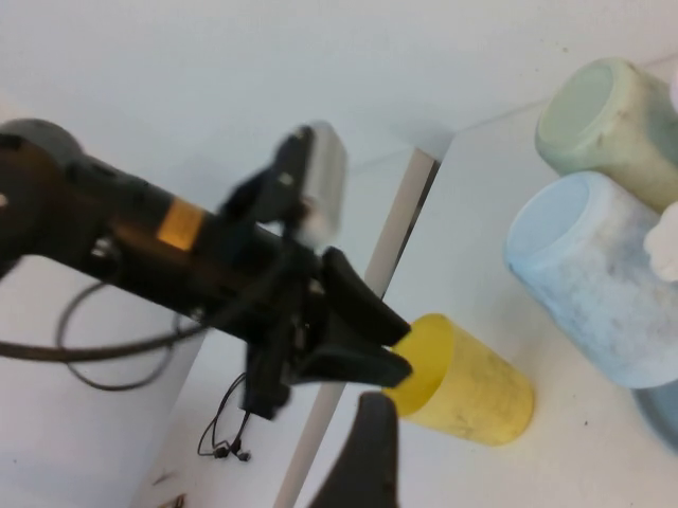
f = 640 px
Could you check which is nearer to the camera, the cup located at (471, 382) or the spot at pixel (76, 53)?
the cup located at (471, 382)
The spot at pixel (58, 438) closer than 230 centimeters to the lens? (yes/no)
yes
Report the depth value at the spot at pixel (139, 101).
108.9 centimeters
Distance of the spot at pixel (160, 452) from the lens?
123.2 centimeters
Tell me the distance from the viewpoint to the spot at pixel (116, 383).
148.1 centimeters
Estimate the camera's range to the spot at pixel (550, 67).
59.9 centimeters
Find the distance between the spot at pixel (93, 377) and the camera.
146.6 centimeters
